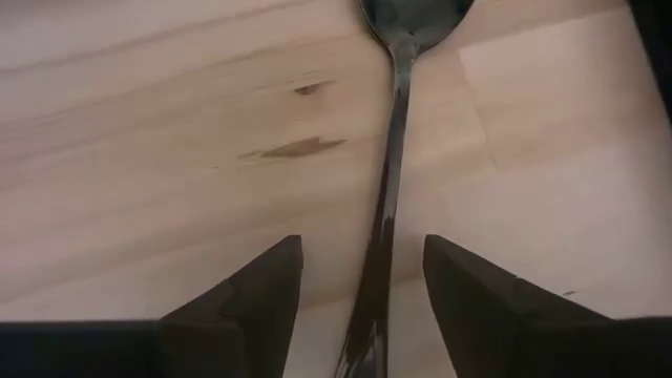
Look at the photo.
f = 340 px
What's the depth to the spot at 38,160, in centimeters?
approx. 10.2 centimeters
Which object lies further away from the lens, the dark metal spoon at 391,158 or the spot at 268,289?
the dark metal spoon at 391,158
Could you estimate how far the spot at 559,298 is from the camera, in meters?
approx. 0.066 meters
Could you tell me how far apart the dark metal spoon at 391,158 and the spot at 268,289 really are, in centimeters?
approx. 5.9 centimeters
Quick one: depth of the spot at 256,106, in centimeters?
approx. 10.9 centimeters
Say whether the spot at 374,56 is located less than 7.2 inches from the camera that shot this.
yes
